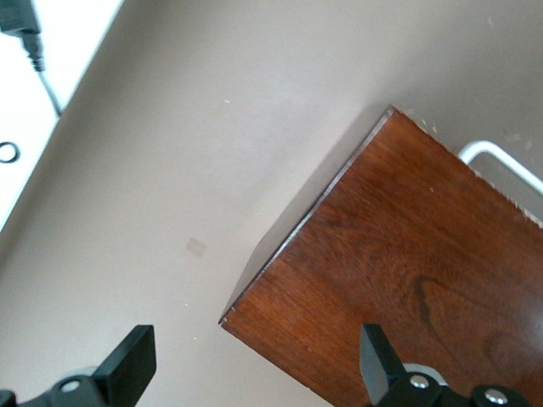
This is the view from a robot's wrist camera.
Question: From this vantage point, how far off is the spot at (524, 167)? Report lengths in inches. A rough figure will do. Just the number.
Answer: 18

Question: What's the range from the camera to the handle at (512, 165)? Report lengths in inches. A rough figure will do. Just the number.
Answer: 18

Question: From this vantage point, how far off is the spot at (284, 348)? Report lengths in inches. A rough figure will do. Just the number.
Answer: 13

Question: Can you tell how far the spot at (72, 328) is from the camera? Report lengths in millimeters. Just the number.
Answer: 628

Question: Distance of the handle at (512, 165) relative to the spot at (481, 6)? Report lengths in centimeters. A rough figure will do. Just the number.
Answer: 21

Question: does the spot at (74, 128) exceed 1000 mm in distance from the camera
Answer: No

